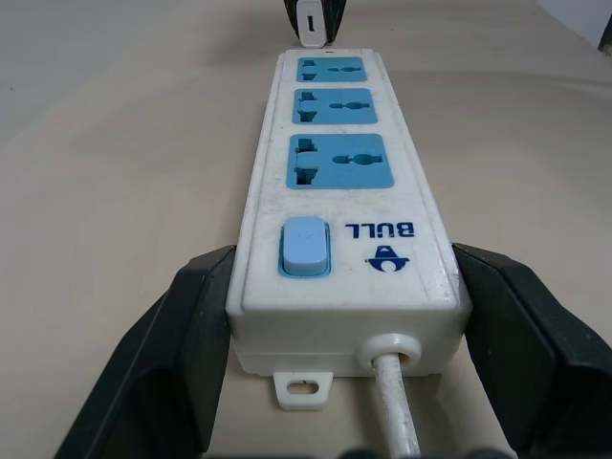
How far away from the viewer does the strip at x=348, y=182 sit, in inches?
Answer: 4.4
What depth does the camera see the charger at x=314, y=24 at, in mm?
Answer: 209
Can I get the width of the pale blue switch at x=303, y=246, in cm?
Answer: 1.2
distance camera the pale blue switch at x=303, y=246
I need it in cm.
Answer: 8.7
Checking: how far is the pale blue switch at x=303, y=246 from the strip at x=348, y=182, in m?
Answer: 0.032
